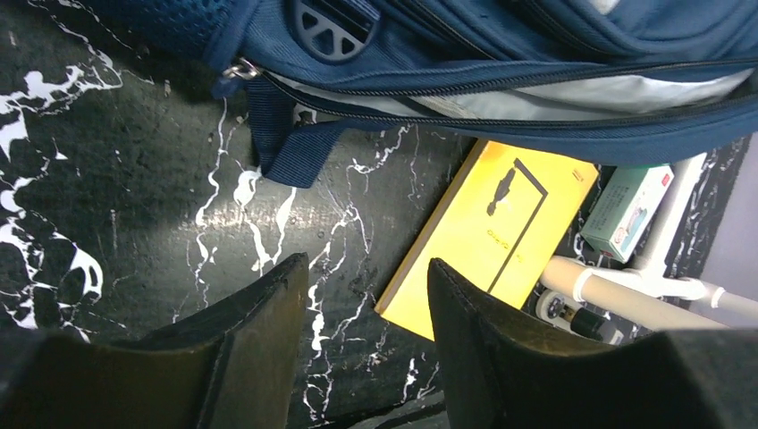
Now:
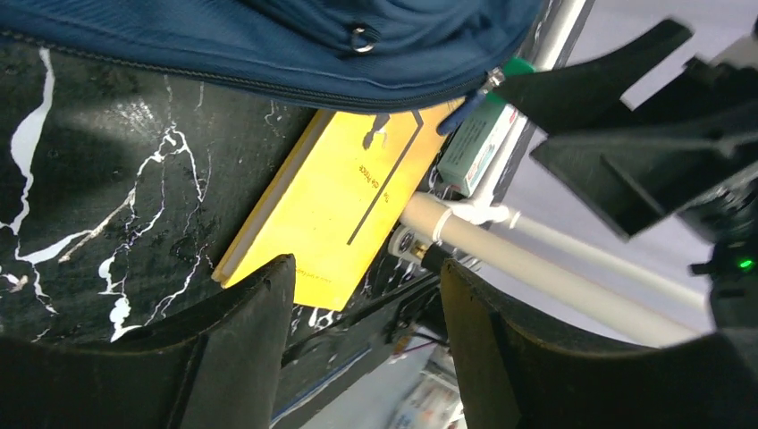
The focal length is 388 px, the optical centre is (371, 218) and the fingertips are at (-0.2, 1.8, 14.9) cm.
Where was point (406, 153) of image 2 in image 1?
[534, 218]
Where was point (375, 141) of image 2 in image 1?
[499, 209]
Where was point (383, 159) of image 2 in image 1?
[510, 224]
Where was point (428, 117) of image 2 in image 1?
[553, 187]
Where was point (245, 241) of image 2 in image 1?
[397, 283]
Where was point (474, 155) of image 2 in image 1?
[618, 219]
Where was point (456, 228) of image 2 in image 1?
[603, 290]
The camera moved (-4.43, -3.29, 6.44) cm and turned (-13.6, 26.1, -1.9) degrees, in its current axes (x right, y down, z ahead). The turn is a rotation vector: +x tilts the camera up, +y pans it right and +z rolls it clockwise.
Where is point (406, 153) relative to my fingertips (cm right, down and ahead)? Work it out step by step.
Same point in image 1: (534, 218)
Lens distortion: small
With the camera's turn undone = (534, 218) rotated by (13.6, -26.1, 1.9) degrees = (351, 129)
Shift in x = 351 - 406 = -55 px
Pixels from centre = 351 - 371 = -20 px
Depth = (focal length * move right - pixels from centre * move ahead) / shift = (388 * (-4.43) - (-20) * 6.44) / (-55) = (-1718.84 - (-128.8)) / (-55) = -1590.04 / (-55) = 28.9 cm
Right of the camera = (x - centre x) * depth / focal length = (406 - 371) * 28.9 / 388 = 2.6 cm
Down from the camera = (y - centre y) * depth / focal length = (153 - 218) * 28.9 / 388 = -4.8 cm
From the fingertips = (right, down, depth) - fingertips = (2.6, -4.8, 28.9) - (-0.2, 1.8, 14.9) = (2.8, -6.6, 14.0) cm
Would closing now pinch that exact spot? no
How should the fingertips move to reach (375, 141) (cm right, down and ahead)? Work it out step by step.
Same point in image 1: (499, 209)
Lens distortion: small
With the camera's turn undone = (499, 209) rotated by (13.6, -26.1, 1.9) degrees = (320, 117)
Shift in x = 320 - 375 = -55 px
Pixels from centre = 320 - 371 = -51 px
Depth = (focal length * move right - pixels from centre * move ahead) / shift = (388 * (-4.43) - (-51) * 6.44) / (-55) = (-1718.84 - (-328.44)) / (-55) = -1390.4 / (-55) = 25.3 cm
Right of the camera = (x - centre x) * depth / focal length = (375 - 371) * 25.3 / 388 = 0.3 cm
Down from the camera = (y - centre y) * depth / focal length = (141 - 218) * 25.3 / 388 = -5.0 cm
From the fingertips = (right, down, depth) - fingertips = (0.3, -5.0, 25.3) - (-0.2, 1.8, 14.9) = (0.5, -6.8, 10.4) cm
Would closing now pinch that exact spot? no
